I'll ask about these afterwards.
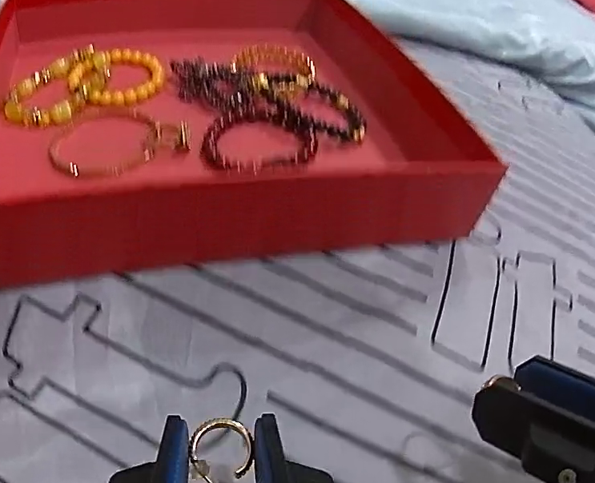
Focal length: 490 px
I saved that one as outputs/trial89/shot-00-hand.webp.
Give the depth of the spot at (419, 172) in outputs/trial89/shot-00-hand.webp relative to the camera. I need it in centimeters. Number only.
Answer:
19.5
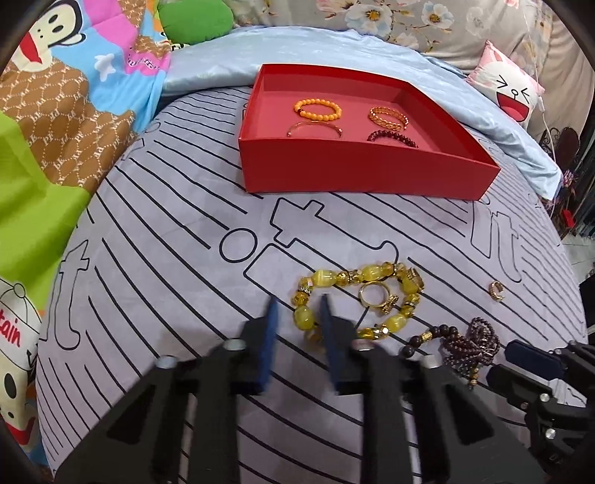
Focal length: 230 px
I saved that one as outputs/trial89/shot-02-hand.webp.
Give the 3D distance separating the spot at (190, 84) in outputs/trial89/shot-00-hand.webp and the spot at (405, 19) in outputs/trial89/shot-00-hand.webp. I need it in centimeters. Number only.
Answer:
22.3
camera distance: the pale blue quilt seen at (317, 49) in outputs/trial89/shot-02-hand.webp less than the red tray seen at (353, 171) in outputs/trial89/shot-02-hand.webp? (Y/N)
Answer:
N.
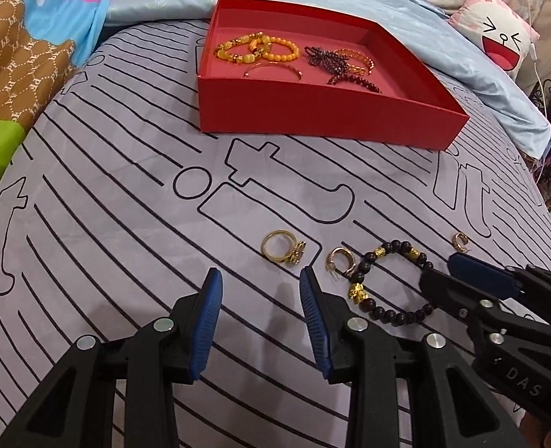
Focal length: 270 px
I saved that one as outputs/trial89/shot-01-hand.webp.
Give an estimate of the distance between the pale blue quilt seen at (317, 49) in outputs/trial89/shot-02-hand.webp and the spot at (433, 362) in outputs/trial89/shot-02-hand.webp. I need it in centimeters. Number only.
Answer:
63.6
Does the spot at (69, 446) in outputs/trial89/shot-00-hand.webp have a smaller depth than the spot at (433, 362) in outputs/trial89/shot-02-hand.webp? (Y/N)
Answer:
N.
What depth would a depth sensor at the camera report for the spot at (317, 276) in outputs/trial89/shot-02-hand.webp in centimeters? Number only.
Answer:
13.6
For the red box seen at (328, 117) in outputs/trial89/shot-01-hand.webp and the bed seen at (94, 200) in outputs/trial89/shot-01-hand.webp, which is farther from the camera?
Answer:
red box
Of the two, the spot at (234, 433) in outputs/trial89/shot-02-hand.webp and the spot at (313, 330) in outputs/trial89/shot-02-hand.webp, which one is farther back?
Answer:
spot at (313, 330) in outputs/trial89/shot-02-hand.webp
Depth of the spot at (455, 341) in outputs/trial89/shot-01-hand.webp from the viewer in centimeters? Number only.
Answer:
14.3
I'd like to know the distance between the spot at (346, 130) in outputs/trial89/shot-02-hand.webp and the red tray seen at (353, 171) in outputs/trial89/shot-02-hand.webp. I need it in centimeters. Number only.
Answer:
11.0
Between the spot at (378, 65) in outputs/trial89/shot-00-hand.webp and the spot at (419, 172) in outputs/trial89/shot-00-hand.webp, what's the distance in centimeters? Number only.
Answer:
13.8
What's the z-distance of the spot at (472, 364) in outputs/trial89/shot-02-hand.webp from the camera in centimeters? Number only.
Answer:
10.2
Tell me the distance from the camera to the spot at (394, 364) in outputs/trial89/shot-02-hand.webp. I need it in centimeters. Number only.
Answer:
6.5
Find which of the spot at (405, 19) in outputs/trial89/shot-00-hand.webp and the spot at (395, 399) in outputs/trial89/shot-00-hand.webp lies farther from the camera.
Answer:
spot at (405, 19) in outputs/trial89/shot-00-hand.webp
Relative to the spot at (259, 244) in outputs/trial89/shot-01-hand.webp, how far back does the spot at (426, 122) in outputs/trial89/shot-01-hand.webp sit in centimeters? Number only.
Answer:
3.9
